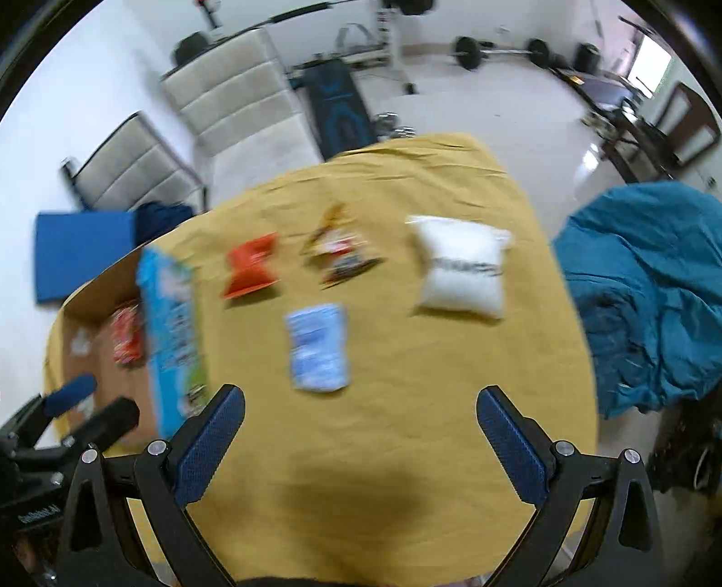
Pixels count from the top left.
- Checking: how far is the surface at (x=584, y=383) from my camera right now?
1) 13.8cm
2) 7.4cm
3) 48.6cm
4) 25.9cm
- 4
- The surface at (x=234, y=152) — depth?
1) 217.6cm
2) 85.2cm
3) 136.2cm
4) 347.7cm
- 2
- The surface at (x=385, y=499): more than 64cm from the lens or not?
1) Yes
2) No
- 2
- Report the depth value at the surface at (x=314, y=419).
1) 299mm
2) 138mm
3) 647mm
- 1
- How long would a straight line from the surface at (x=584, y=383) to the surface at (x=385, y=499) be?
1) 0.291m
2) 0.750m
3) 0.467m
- 1
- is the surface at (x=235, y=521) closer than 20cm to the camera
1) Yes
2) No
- 2
